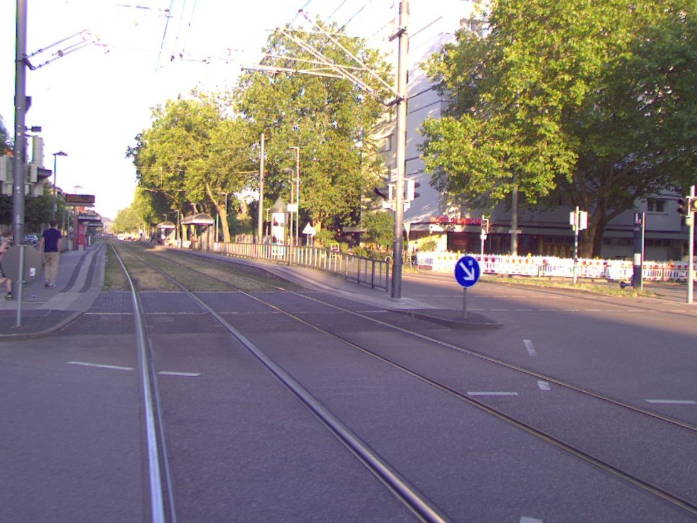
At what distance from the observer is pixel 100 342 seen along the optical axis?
8.40 meters

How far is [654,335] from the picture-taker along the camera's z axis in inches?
436

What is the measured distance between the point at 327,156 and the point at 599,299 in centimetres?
4371

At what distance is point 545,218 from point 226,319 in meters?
49.5

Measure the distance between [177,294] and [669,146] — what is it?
30754mm

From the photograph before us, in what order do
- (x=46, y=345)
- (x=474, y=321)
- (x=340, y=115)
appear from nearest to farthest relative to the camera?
(x=46, y=345), (x=474, y=321), (x=340, y=115)

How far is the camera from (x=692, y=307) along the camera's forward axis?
17851mm

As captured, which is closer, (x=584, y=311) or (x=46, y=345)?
(x=46, y=345)

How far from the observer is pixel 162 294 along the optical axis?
15187 millimetres

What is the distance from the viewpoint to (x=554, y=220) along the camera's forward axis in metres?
56.9

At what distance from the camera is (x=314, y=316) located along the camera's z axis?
12205 mm

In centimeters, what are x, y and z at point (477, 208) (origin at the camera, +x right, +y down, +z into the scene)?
(1071, -437, 5398)

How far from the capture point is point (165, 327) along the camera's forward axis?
1000 centimetres

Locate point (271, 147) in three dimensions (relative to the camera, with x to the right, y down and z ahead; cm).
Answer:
(-672, -955, 5357)

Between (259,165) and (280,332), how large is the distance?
55203 millimetres

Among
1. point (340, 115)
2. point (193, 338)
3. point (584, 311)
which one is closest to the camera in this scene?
point (193, 338)

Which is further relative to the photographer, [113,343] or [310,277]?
[310,277]

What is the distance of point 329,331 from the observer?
10.3 meters

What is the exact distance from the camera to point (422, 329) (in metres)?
10.9

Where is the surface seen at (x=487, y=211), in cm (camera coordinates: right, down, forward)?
(945, -333, 4414)

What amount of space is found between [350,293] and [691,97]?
25.5 meters

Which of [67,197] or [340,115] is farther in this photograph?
[340,115]

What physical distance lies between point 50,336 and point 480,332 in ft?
22.4
